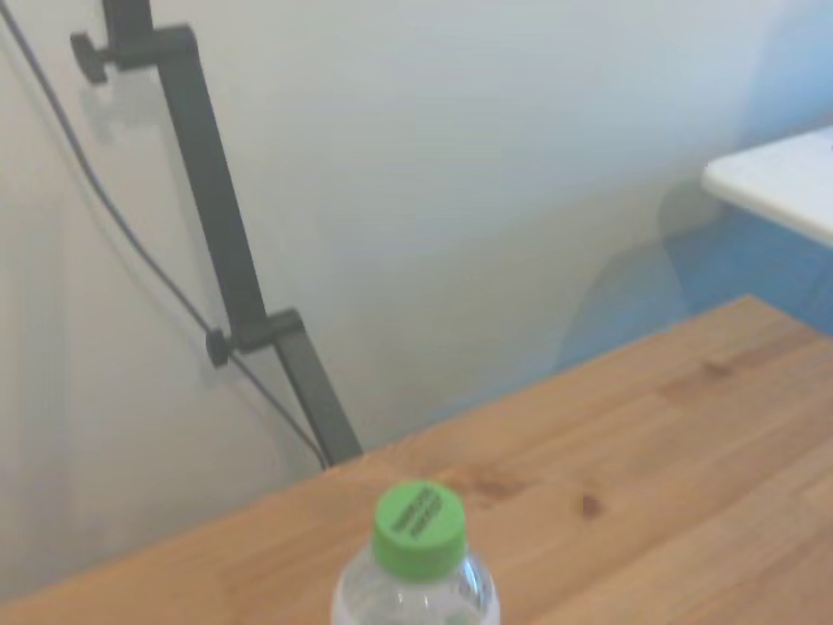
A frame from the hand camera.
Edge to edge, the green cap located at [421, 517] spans 3.0 centimetres.
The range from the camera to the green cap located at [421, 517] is 26.4 centimetres.
